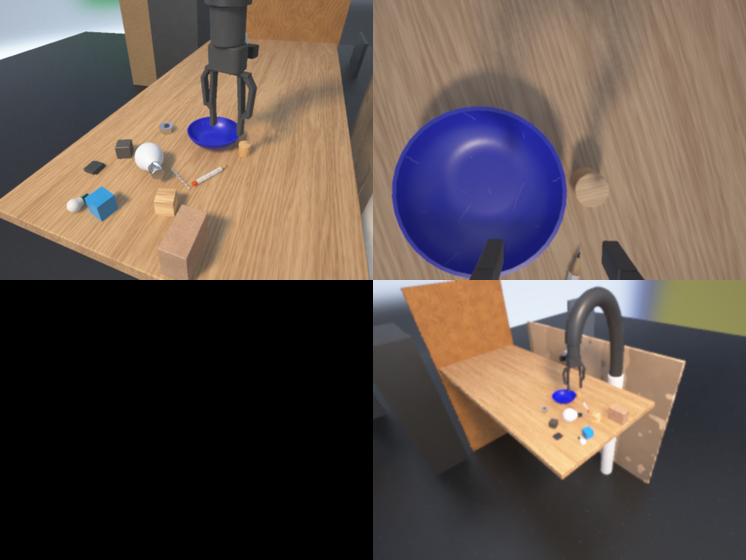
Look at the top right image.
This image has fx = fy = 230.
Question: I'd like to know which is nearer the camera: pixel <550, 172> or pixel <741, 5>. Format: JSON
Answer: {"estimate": "pixel <550, 172>"}

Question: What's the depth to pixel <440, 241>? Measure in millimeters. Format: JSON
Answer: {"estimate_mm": 168}

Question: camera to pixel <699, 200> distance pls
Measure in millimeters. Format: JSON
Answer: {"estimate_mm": 212}

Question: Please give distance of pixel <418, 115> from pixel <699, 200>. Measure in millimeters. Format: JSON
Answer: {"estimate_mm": 253}

